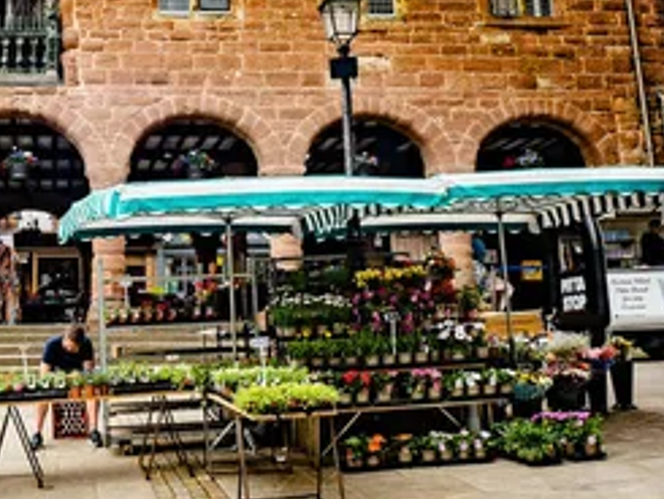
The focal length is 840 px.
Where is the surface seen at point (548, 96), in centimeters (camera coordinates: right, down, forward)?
(399, -299, 1718)

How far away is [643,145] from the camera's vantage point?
17.5 m

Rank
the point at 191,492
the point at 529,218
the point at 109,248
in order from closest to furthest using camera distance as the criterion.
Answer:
1. the point at 191,492
2. the point at 529,218
3. the point at 109,248

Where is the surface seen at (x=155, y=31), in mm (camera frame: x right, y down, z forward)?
(-3210, -4010, 14937)

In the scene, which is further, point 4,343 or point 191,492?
point 4,343

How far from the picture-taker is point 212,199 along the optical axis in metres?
7.46

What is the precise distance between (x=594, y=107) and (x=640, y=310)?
12.7ft

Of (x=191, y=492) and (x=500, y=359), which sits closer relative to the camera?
(x=191, y=492)

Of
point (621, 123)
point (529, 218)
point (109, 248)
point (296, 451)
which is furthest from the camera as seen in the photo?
point (621, 123)

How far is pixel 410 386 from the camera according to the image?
25.3 feet

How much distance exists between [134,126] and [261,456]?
8136 mm

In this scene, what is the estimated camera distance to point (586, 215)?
10123 millimetres

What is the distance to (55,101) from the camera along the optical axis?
1422 cm

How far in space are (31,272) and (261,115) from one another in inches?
337

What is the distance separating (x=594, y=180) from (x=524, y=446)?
255 centimetres

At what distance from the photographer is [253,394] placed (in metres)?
6.31

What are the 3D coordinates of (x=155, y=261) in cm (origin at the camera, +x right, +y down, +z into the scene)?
(-534, 38, 2522)

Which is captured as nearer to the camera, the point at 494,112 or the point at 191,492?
the point at 191,492

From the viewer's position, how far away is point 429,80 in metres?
16.4

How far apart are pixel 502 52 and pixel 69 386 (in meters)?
12.4

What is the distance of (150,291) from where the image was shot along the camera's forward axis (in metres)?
15.7

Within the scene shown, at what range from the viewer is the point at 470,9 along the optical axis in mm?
16846

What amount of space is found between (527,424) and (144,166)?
43.2 ft
